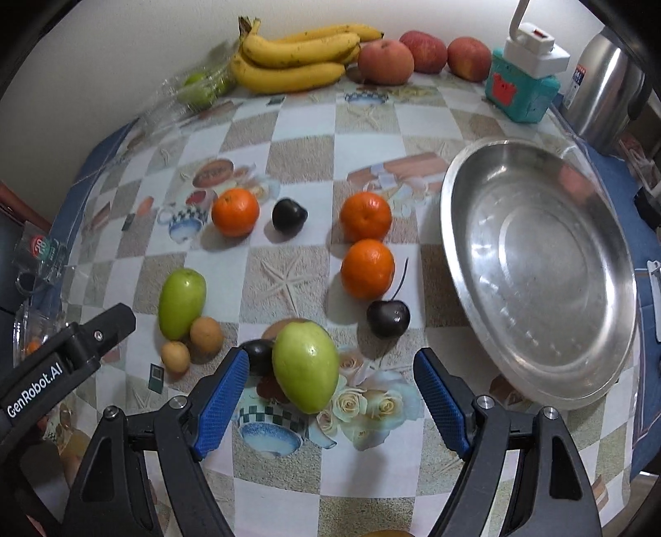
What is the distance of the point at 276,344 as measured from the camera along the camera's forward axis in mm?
139

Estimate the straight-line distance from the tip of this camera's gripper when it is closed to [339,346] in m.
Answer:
0.034

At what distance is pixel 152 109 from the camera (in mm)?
287

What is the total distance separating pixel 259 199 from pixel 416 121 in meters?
0.179

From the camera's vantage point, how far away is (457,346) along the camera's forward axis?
150 millimetres

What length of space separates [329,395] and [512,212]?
206 mm

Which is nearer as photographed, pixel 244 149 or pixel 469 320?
pixel 469 320

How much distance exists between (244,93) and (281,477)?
1.501 feet

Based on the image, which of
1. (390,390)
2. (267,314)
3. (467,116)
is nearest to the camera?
(390,390)

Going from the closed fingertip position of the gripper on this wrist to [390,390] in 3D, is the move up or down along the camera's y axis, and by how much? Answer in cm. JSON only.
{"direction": "down", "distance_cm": 3.1}

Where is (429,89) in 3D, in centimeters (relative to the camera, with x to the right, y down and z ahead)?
(12.8, -24.9, 23.5)

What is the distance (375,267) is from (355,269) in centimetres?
1.1

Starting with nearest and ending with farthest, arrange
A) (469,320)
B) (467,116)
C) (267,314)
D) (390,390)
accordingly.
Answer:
(469,320)
(390,390)
(267,314)
(467,116)

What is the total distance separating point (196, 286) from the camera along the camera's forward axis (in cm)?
16.5

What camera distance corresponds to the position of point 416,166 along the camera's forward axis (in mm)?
197

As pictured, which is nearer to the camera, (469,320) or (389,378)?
(469,320)

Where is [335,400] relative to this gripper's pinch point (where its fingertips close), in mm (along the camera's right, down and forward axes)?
(3, 38, 22)

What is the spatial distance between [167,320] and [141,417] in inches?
4.35

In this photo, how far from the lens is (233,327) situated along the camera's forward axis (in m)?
0.177

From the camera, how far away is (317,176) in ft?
0.677

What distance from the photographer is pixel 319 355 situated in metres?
0.132

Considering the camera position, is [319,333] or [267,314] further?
[267,314]

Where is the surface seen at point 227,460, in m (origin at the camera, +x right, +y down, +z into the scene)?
(-0.076, 0.132, 0.144)

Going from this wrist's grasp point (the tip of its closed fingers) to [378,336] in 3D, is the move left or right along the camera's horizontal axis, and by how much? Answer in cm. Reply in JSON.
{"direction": "right", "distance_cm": 2.8}

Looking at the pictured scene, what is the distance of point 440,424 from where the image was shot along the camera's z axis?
7.9cm

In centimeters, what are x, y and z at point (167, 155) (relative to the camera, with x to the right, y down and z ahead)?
(-22.0, -17.6, 26.0)

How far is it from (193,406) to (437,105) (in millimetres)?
338
